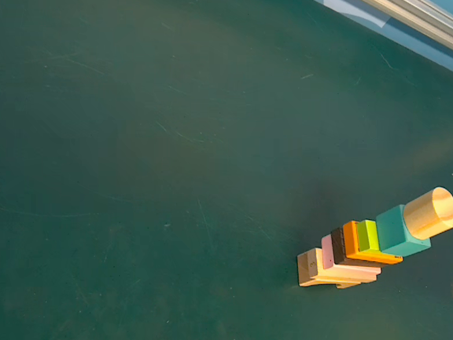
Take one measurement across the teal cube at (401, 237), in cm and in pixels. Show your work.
Actual span ≈ 3.9 cm
Edges: (390, 209), (408, 255)
Span in pixels = √((408 - 390)² + (255 - 209)²) = 49 px
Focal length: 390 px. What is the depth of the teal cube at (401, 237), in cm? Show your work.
Depth = focal length · actual span / span in pixels = 390 · 3.9 / 49 = 31.0 cm
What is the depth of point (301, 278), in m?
0.389
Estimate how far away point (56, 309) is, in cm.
27.6
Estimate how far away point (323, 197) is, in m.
0.449
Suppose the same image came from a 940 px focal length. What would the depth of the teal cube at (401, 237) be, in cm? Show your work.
Depth = focal length · actual span / span in pixels = 940 · 3.9 / 49 = 74.8 cm
